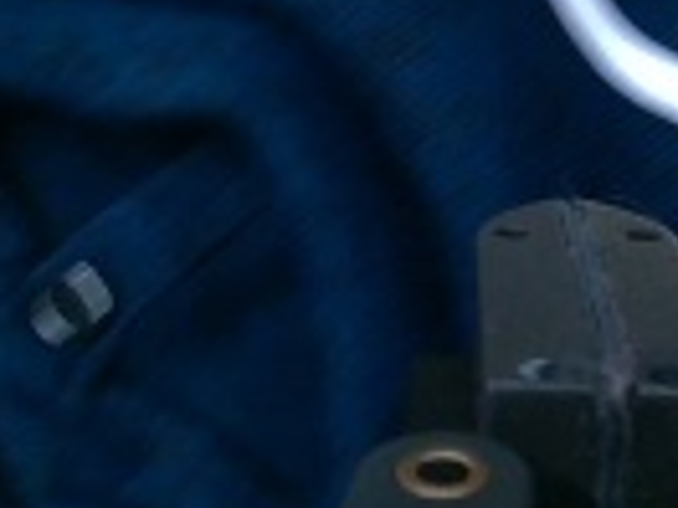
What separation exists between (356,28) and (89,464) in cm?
8.5

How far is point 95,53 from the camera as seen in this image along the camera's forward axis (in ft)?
0.653

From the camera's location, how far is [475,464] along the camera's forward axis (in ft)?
0.242

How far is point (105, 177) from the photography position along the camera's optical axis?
0.677 ft

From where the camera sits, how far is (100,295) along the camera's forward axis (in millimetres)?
193

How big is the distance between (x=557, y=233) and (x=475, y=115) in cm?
7.7

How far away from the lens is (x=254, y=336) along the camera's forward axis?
19.1 centimetres

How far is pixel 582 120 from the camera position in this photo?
0.656ft

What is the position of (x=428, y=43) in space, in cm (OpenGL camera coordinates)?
(1.6, 3.6, -18.7)

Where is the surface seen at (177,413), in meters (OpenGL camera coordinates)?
(-0.026, -0.026, -0.191)

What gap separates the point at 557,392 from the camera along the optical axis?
7.8cm

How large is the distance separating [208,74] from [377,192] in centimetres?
3.6

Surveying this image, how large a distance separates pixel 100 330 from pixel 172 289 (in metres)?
0.014

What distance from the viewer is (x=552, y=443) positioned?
79 mm

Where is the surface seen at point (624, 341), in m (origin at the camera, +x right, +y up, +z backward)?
(0.022, -0.007, -0.083)

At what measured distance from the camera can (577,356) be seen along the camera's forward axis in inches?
3.21
